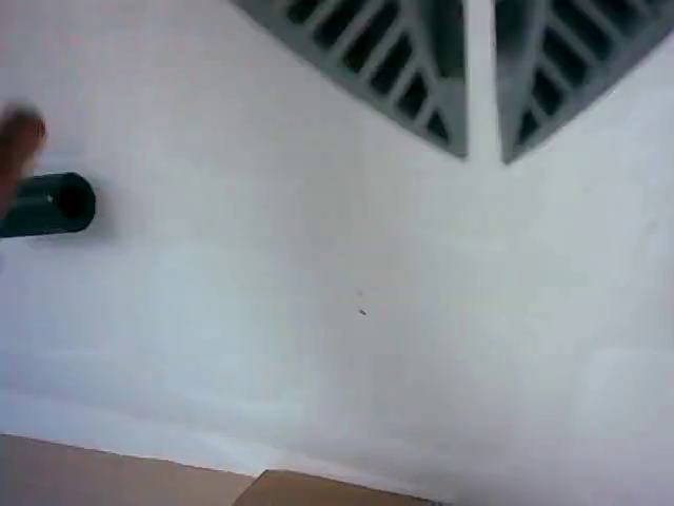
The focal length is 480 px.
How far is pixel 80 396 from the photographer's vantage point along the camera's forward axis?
21.3 centimetres

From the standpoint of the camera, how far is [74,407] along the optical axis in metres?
0.214

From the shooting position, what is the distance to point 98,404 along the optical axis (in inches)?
8.41

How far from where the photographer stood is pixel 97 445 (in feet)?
0.709

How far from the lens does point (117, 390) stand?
21.2 centimetres

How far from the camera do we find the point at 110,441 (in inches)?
8.52

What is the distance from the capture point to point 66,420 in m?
0.214

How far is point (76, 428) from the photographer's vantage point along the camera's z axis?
0.215m
